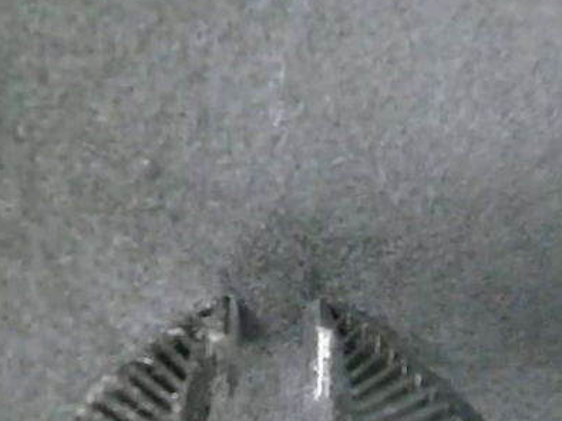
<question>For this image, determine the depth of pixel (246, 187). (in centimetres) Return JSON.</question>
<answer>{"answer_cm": 10.2}</answer>
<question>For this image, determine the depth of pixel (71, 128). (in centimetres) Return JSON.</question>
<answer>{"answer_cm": 9.9}</answer>
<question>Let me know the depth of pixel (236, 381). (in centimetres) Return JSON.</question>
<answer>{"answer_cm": 12.0}</answer>
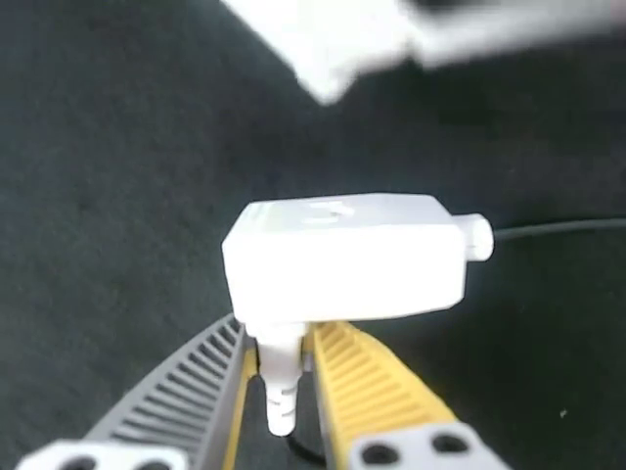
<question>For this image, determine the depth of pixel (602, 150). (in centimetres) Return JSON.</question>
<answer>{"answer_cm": 14.8}</answer>
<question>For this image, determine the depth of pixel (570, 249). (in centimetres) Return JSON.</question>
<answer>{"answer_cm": 15.2}</answer>
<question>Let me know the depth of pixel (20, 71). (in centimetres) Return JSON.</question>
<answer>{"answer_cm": 16.2}</answer>
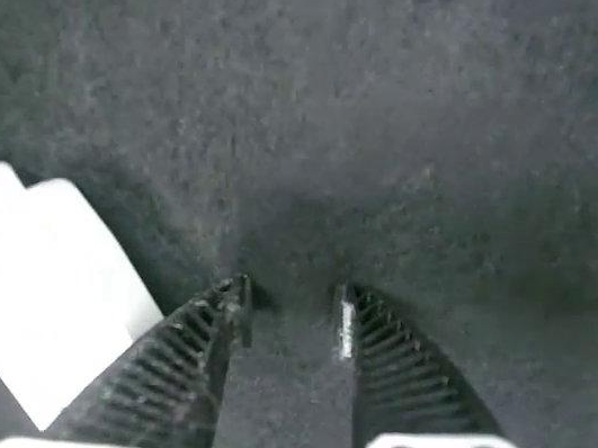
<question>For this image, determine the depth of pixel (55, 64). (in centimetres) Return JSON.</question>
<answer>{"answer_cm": 11.2}</answer>
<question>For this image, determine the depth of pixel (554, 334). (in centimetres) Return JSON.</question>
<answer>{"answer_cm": 13.5}</answer>
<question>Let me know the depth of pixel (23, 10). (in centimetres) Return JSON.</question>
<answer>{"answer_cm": 10.8}</answer>
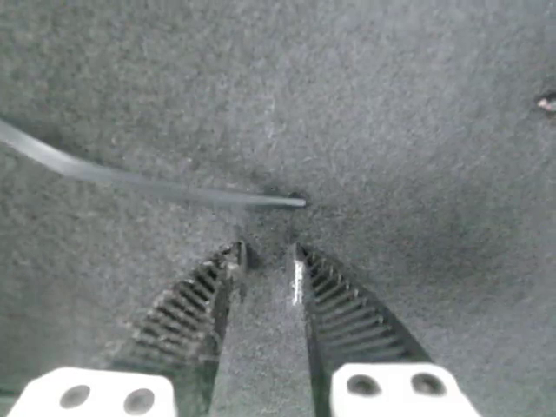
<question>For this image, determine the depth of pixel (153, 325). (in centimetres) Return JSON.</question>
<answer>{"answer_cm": 8.6}</answer>
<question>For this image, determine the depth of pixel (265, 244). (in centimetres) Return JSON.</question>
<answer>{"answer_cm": 11.5}</answer>
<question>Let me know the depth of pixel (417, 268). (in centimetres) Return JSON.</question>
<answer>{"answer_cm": 11.5}</answer>
